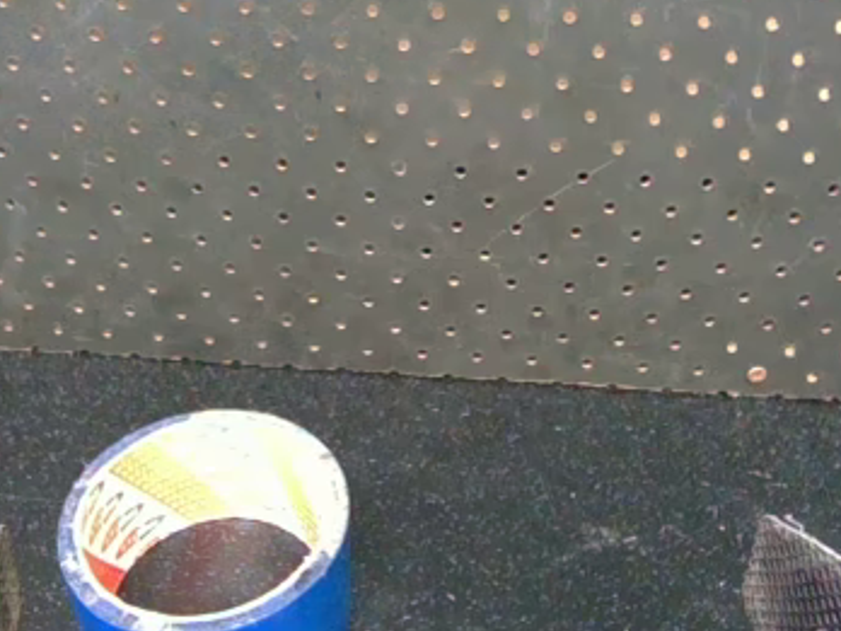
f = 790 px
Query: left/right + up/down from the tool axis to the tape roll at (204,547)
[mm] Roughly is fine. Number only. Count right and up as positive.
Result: [-70, -149]
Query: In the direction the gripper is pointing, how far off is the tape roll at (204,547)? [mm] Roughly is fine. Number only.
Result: 138
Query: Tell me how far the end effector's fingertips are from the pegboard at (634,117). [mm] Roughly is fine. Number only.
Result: 261
